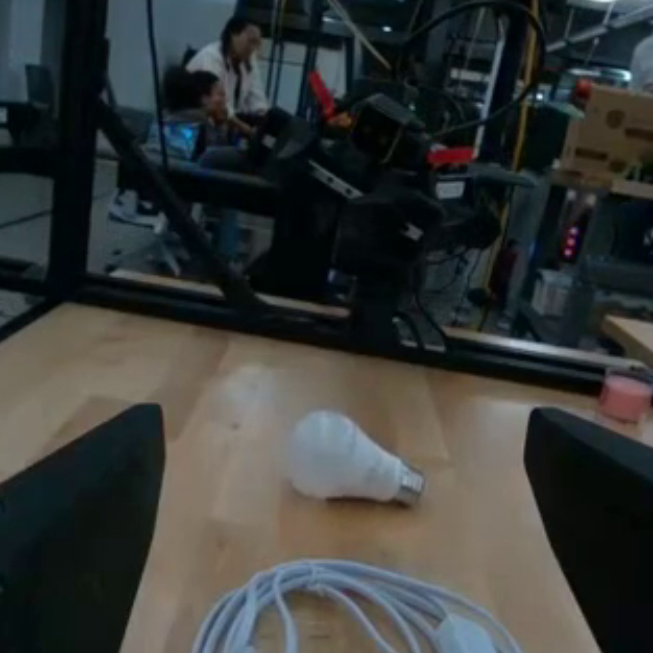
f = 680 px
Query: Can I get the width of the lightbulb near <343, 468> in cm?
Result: 4.7
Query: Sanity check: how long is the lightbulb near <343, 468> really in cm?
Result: 7.4
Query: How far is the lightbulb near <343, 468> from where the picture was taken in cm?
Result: 45.3
